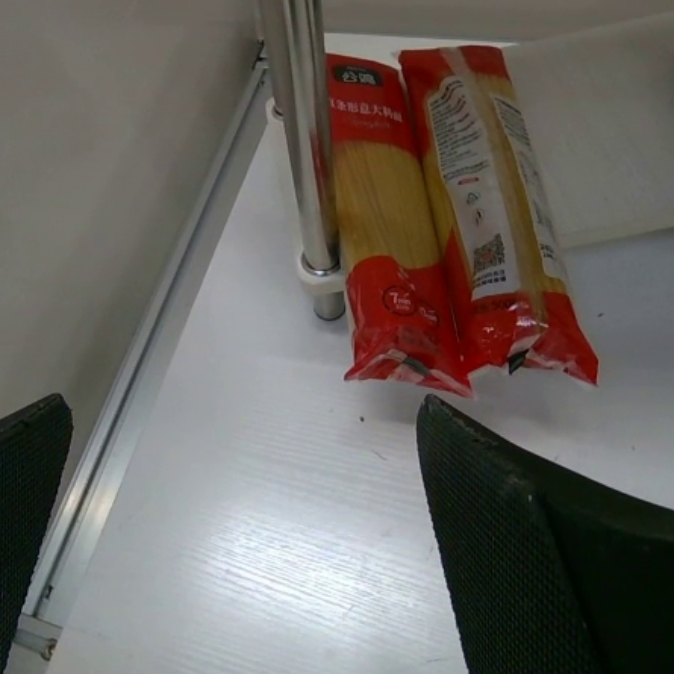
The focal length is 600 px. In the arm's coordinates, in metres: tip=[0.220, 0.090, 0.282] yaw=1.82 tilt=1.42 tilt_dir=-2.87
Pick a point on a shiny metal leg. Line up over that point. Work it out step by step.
Shiny metal leg: pixel (302, 118)
Spot straight below the gripper: (315, 576)
Error right in the picture ≈ 0.014 m (measured in the arm's xy plane; from this camera angle, the point appears left of the landing spot)
Error up in the picture ≈ 0.184 m
Picture right, in the arm's axes = (cos(yaw), sin(yaw)) = (cos(1.82), sin(1.82)) = (-0.247, 0.969)
Picture up, in the arm's axes = (-sin(yaw), cos(yaw)) = (-0.969, -0.247)
Move = error right · picture right + error up · picture up = 0.014 · (-0.247, 0.969) + 0.184 · (-0.969, -0.247) = (-0.182, -0.032) m
Goal = tip + move = (0.220, 0.090) + (-0.182, -0.032) = (0.038, 0.058) m
Length of the move = √((-0.182)² + (-0.032)²) = 0.185 m
Lined up already (within 0.02 m)? 0.185 ≥ 0.02, so no
